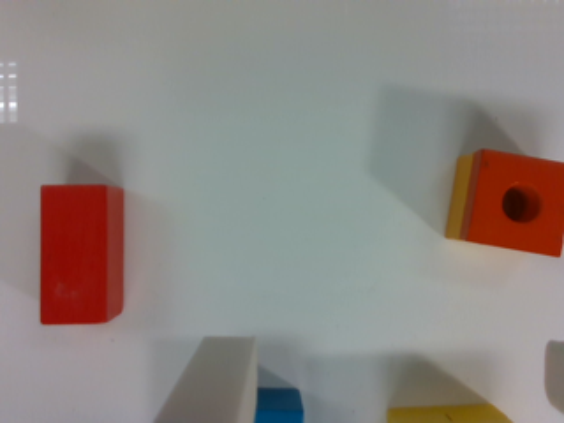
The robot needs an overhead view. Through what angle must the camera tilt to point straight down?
approximately 0°

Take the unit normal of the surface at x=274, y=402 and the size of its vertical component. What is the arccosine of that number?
approximately 89°

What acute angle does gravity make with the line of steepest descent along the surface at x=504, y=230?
approximately 89°

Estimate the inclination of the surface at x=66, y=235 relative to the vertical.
approximately 88°

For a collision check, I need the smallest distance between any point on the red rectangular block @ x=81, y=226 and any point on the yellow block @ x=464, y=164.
approximately 149 mm

